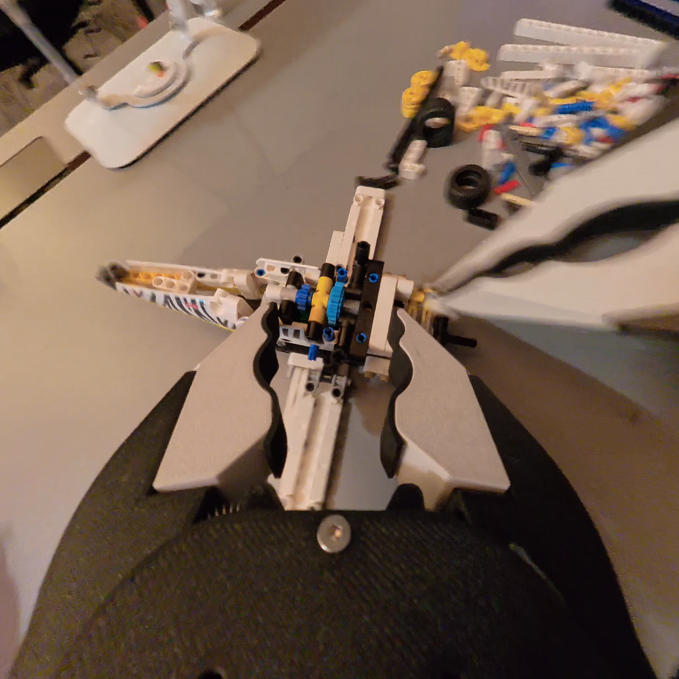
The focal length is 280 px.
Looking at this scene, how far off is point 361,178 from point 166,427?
0.224m

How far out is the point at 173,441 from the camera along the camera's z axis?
0.071 m

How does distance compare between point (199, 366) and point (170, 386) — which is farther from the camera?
point (170, 386)

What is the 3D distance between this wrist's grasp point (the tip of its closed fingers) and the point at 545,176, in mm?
183

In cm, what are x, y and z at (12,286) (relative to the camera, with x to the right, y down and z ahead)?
(-32.0, -5.1, 27.9)

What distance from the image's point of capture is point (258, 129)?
0.284m

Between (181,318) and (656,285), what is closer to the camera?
(656,285)

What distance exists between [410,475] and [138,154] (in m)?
0.400

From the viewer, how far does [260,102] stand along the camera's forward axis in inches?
11.70

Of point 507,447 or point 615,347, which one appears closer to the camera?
point 507,447

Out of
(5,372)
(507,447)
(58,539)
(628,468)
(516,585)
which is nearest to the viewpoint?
(516,585)

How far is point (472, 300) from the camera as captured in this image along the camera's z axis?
0.415ft

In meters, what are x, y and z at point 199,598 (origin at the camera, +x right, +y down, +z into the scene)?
(-0.021, 0.039, 0.043)

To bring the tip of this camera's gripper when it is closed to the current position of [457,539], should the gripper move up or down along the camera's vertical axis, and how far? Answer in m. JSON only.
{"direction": "down", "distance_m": 0.049}

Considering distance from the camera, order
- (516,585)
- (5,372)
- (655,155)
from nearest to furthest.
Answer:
(516,585) → (655,155) → (5,372)

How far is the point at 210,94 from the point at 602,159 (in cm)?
37.7

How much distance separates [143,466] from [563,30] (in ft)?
1.317

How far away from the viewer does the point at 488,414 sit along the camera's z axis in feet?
0.257

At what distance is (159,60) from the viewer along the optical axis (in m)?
0.325

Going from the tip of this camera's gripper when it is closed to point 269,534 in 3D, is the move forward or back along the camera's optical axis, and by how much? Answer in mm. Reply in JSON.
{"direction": "back", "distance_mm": 103}

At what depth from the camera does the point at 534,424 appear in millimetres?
155

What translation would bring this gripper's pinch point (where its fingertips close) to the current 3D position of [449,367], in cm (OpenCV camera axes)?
(3.7, 2.4, -5.7)

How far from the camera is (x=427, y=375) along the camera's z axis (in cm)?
9.2

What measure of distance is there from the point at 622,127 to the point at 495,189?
0.289 feet

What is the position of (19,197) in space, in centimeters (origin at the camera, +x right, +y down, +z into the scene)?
(-36.8, -16.4, 32.8)

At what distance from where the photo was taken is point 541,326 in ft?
0.561

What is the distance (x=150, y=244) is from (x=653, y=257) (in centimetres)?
32.6
